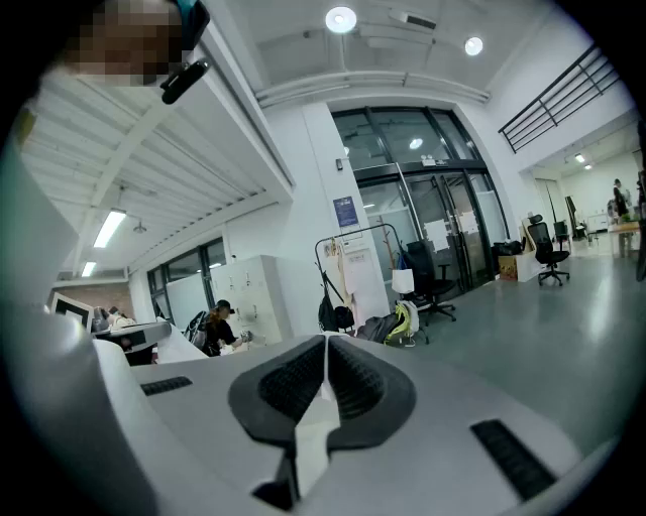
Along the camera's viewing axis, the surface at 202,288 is 266.1 centimetres out.
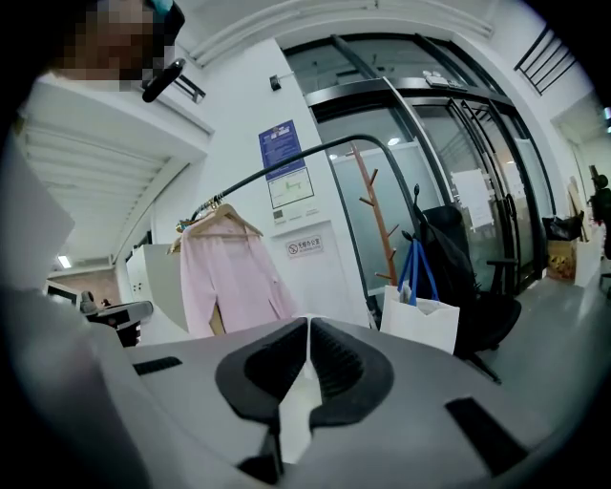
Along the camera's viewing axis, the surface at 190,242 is 40.4 centimetres out.
